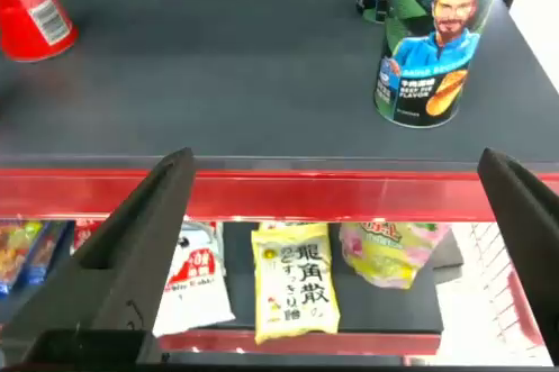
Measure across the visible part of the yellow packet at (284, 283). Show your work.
True span ~ 12.6 cm
Edges: (256, 287), (331, 277)
Span in the image = sqrt((331 - 256)**2 + (287 - 277)**2) = 76 px
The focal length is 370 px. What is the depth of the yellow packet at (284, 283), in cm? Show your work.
Distance = focal length * true span / span in the image = 370 * 12.6 / 76 = 61.3 cm
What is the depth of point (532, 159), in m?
0.27
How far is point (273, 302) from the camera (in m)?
0.59
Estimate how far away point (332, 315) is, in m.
0.59
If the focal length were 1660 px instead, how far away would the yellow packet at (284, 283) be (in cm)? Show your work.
Distance = focal length * true span / span in the image = 1660 * 12.6 / 76 = 275.2 cm
